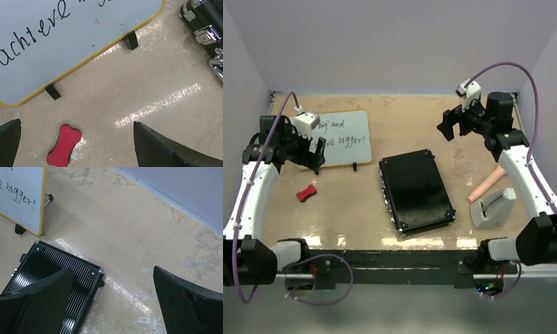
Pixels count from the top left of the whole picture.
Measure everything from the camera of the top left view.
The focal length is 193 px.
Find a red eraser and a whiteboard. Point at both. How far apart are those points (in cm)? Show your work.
Red eraser: at (64, 146), depth: about 31.7 cm
Whiteboard: at (49, 18), depth: about 23.1 cm
Offset across the image: about 17.9 cm
Depth offset = 31.7 - 23.1 = 8.6 cm
Total distance = sqrt(offset across the image^2 + depth offset^2) = sqrt(17.9^2 + 8.6^2) = 19.9 cm
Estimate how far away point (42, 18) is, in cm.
22.7
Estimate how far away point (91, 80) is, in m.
0.328
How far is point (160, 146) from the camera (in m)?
0.095
